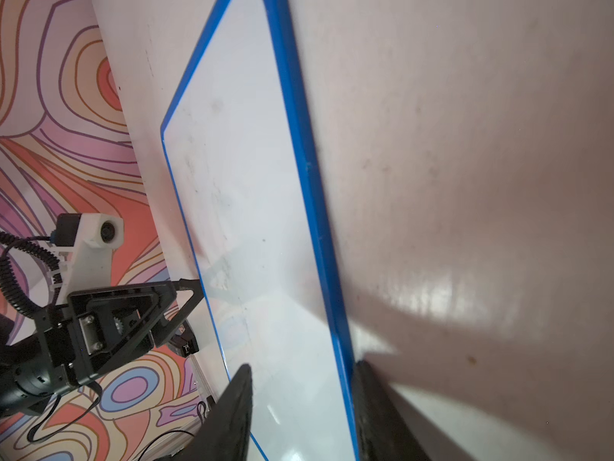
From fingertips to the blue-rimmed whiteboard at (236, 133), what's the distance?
104 mm

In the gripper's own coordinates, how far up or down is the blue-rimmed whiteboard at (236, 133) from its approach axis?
71 mm up

